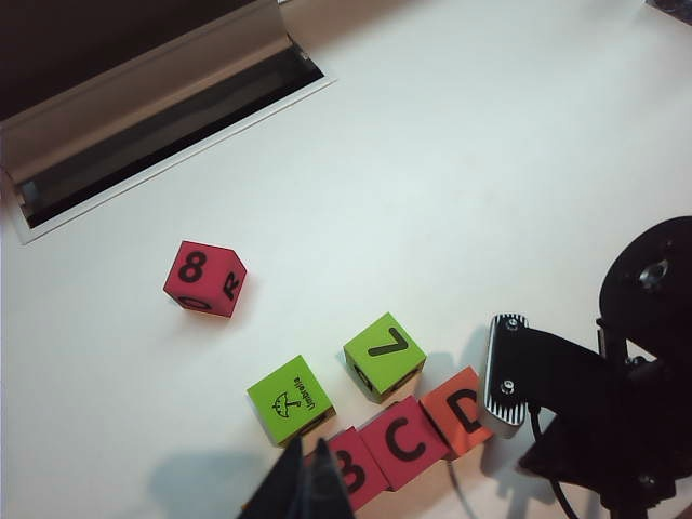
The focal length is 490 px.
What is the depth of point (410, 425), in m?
0.380
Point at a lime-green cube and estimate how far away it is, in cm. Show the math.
Pixel: (292, 402)
Opposite edges: (272, 373), (308, 431)
Span in the image = √((308 - 272)² + (431 - 373)²) = 68 px
Physical span ≈ 5.5 cm
Distance from the camera = focal length · physical span / span in the image = 490 · 5.5 / 68 = 39.6 cm
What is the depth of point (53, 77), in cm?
54.5
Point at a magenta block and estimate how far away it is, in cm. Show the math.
Pixel: (402, 440)
Opposite edges: (375, 461), (430, 423)
Span in the image = √((430 - 375)² + (461 - 423)²) = 67 px
Physical span ≈ 5.1 cm
Distance from the camera = focal length · physical span / span in the image = 490 · 5.1 / 67 = 37.3 cm
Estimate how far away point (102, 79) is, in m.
0.551
